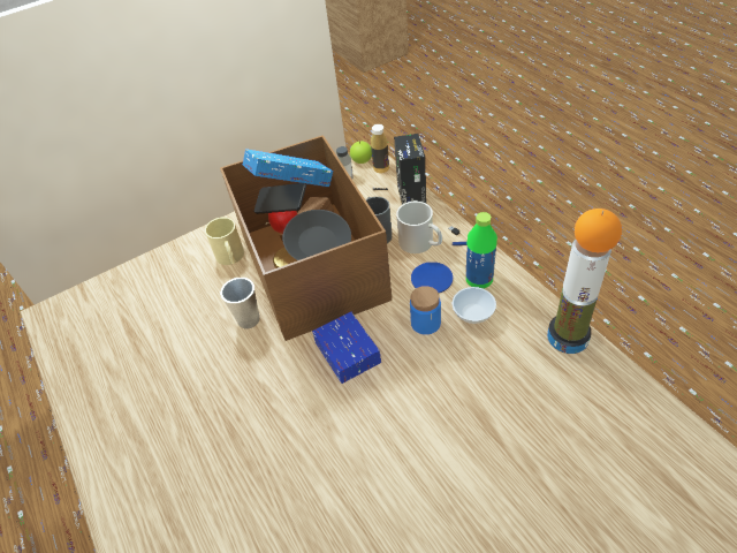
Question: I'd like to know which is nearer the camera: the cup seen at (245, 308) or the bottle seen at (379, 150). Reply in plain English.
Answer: The cup is closer to the camera.

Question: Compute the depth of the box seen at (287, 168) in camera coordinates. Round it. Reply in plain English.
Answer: Roughly 134 cm from the viewpoint.

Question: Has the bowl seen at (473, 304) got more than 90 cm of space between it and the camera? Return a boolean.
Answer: True

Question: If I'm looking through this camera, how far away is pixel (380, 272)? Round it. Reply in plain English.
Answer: Pixel (380, 272) sits about 131 cm away.

